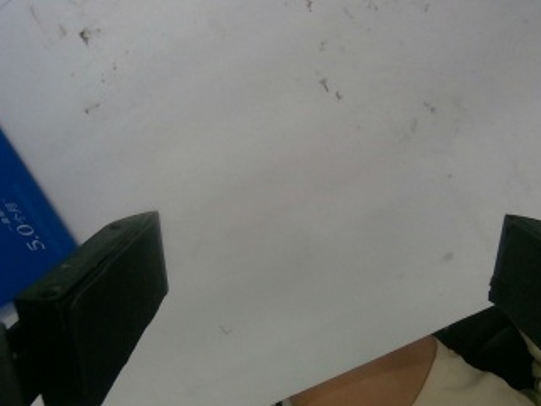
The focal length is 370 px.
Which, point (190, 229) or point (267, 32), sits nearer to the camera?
point (267, 32)

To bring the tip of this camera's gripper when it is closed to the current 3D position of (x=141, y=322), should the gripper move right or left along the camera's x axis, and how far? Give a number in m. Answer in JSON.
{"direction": "left", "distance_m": 0.046}

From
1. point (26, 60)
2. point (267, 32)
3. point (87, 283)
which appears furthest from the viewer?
point (26, 60)

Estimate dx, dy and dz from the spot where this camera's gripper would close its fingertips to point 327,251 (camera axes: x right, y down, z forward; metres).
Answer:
(0.019, 0.022, 0.109)

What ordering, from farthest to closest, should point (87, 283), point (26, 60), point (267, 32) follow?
1. point (26, 60)
2. point (267, 32)
3. point (87, 283)

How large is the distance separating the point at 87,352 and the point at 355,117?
0.589 feet

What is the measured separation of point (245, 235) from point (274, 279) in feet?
0.11

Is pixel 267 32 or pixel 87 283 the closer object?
pixel 87 283

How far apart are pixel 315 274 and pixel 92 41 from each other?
194 mm

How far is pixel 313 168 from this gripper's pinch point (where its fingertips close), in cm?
10.7

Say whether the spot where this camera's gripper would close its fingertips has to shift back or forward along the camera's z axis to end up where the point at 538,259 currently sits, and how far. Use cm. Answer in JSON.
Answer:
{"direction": "back", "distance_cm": 3.7}

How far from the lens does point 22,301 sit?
6.0 cm

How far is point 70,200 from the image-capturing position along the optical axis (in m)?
0.24

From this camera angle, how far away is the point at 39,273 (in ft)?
0.70

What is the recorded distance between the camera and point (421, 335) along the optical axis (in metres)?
0.22

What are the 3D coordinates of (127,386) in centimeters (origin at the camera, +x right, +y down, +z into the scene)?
(-9.9, 12.8, 25.9)

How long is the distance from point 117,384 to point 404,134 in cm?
25.3

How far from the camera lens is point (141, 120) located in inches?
8.91

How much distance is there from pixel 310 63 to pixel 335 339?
16.8 cm

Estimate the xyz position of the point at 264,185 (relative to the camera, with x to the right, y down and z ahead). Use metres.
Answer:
(-0.003, -0.011, 0.221)

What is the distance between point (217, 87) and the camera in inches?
8.51

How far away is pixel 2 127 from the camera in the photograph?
0.24m

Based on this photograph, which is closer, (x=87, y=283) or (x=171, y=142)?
(x=87, y=283)

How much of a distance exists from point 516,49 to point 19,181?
295 mm

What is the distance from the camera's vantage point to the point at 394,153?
0.679 feet

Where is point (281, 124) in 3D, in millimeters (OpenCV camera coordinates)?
(7, -46, 214)

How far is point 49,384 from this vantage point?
6.4cm
